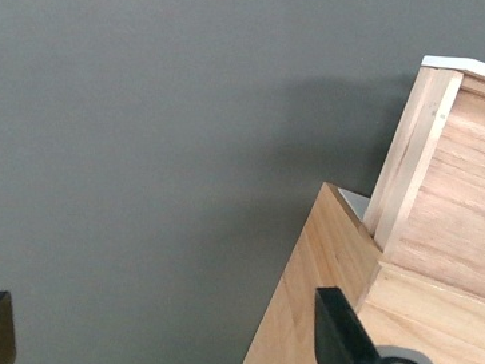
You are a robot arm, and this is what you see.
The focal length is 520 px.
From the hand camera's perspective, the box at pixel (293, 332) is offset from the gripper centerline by 17.1 cm down.
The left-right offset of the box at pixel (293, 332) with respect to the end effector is 10.3 cm right.
